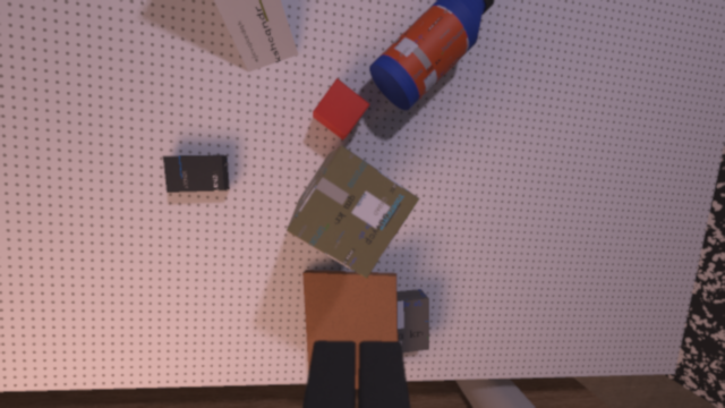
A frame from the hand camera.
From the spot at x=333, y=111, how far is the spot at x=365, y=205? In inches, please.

6.6

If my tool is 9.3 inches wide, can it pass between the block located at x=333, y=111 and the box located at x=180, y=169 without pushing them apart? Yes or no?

No.

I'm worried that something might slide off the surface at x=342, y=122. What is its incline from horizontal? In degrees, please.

1

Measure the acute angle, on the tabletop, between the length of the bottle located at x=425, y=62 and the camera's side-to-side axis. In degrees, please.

44

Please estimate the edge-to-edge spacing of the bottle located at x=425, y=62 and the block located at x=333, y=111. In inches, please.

1.2

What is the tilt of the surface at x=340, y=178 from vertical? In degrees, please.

90

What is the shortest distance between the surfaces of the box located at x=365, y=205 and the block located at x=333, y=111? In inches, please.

0.9

